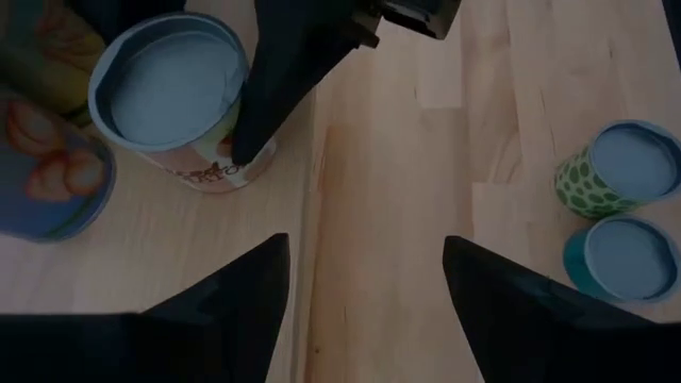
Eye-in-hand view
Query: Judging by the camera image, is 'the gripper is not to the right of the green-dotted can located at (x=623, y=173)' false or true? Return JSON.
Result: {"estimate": "true"}
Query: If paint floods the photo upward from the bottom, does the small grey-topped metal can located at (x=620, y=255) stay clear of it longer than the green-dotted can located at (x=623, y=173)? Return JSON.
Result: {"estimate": "no"}
